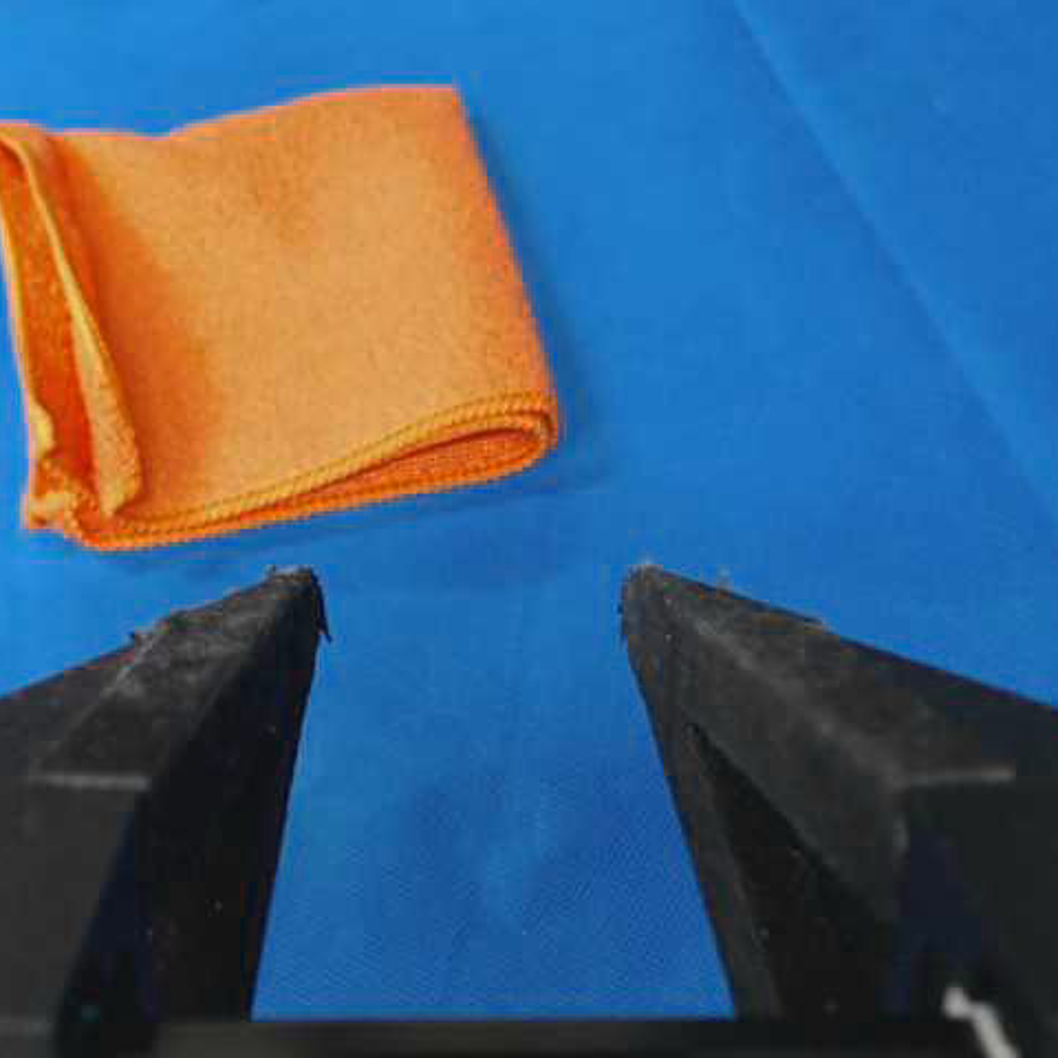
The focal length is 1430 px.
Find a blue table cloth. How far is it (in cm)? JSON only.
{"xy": [816, 230], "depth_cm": 40.7}
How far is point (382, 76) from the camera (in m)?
0.464
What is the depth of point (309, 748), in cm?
32.3
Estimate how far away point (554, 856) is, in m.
0.303
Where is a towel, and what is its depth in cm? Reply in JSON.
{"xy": [272, 320], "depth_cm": 38.3}
